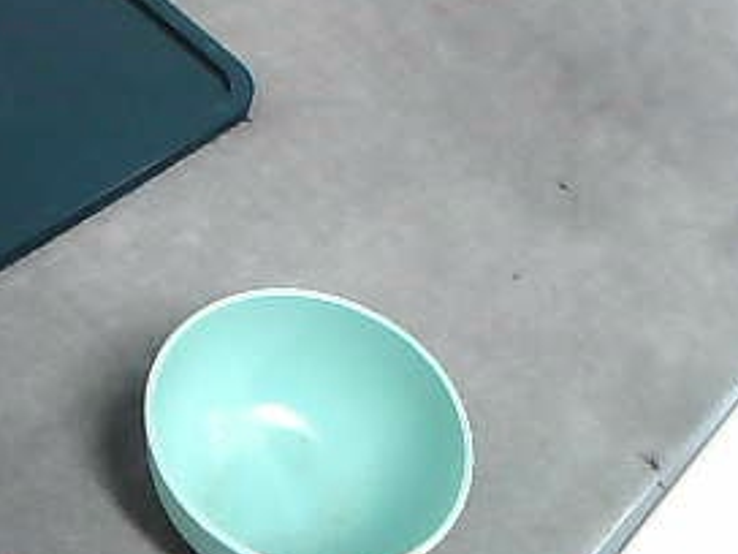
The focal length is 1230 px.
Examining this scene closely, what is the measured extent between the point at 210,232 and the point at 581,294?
180 millimetres

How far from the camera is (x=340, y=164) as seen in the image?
602 mm

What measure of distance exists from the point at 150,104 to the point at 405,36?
0.16 metres

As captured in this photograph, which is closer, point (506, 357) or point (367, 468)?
point (367, 468)

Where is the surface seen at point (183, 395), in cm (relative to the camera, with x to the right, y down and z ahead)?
(-6.9, 4.4, 45.1)

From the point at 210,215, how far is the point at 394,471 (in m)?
0.16

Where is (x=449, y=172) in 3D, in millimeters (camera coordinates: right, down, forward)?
(39, -52, 621)

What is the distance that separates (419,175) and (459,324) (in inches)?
3.56

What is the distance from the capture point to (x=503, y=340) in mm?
563

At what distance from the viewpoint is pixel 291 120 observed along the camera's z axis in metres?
0.61

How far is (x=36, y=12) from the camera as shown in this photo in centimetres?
59.8

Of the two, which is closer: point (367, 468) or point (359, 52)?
point (367, 468)

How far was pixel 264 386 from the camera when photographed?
0.48 m

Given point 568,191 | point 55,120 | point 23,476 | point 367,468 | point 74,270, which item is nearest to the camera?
point 23,476

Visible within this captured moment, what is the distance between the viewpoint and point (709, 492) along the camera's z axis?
0.54m

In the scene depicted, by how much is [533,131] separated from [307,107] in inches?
4.87

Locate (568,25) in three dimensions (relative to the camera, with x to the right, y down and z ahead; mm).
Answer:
(114, -144, 729)

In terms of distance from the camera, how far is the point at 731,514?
53.8 centimetres

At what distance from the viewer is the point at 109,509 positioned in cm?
44.9

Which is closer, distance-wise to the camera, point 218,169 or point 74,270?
point 74,270

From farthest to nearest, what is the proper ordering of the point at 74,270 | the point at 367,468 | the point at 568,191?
the point at 568,191 → the point at 74,270 → the point at 367,468

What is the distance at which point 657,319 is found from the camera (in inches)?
23.69

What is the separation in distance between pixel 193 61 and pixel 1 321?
0.19 m
